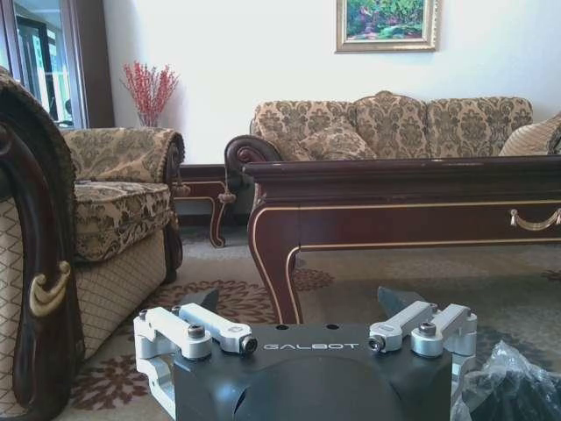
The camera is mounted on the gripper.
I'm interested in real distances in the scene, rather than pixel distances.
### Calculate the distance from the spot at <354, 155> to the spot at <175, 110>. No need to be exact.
Around 1.5 meters

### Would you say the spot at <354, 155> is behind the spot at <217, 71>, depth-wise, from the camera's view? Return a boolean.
False

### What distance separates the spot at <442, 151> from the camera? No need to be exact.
Around 2.4 meters

